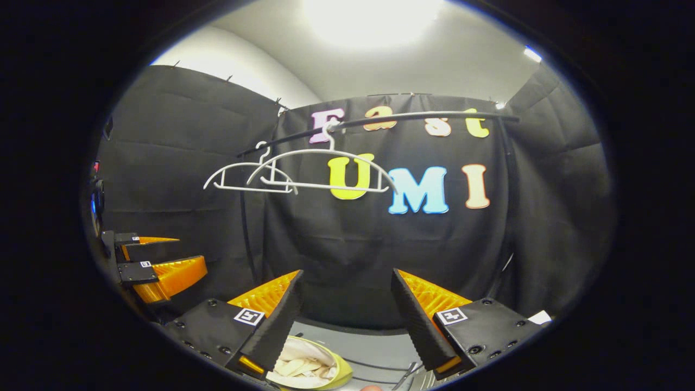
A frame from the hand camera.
the spot at pixel (299, 111) observed depth ... 1271 millimeters
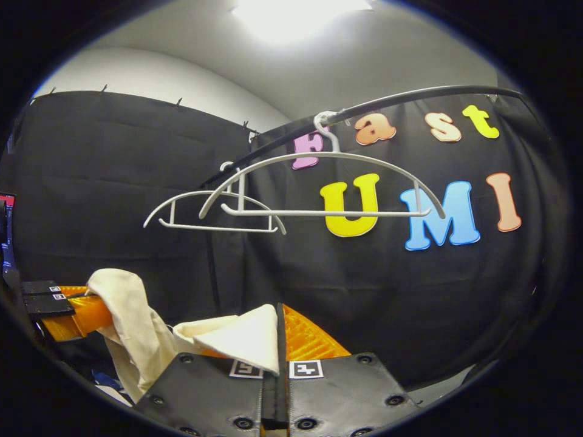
the spot at pixel (160, 142) observed depth ... 787 millimeters
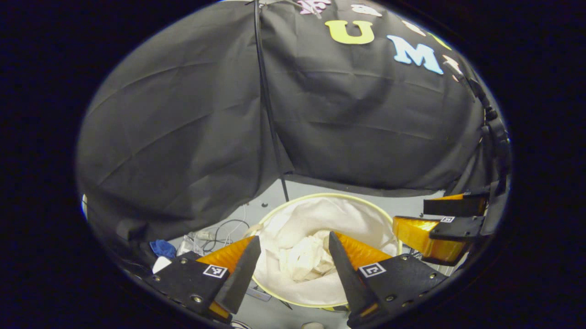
the spot at pixel (301, 75) observed depth ... 627 millimeters
